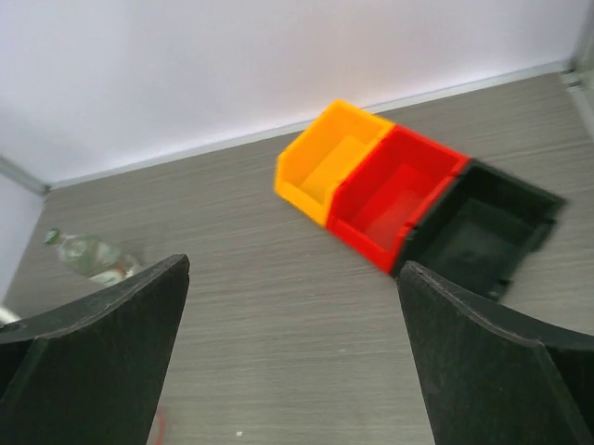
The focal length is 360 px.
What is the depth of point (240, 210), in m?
0.64
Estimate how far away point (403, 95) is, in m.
0.67
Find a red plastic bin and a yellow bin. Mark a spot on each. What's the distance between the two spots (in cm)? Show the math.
Red plastic bin: pixel (380, 201), depth ≈ 56.0 cm
Yellow bin: pixel (327, 152), depth ≈ 63.7 cm
Gap in the image plane ≈ 11.9 cm
Depth gap = 63.7 - 56.0 = 7.7 cm
Straight-line distance = √(gap in the image plane² + depth gap²) = √(11.9² + 7.7²) = 14.2 cm
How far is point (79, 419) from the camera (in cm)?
7.8
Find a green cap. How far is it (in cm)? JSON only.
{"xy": [52, 235], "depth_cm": 52.9}
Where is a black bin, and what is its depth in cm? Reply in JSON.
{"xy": [492, 218], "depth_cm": 48.5}
